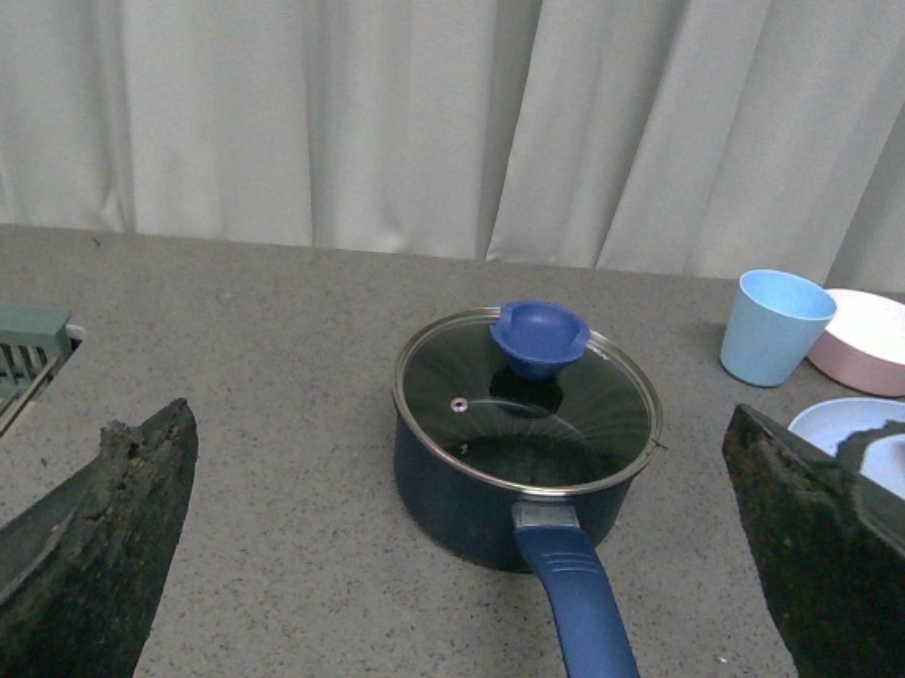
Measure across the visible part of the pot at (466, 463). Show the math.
Physical span: about 13.7 cm
Edge pixels: (397, 479), (621, 500)
Apparent span = sqrt((621 - 397)^2 + (500 - 479)^2) = 225 px
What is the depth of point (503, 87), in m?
0.618
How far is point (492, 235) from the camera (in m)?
0.702
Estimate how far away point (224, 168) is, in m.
0.673
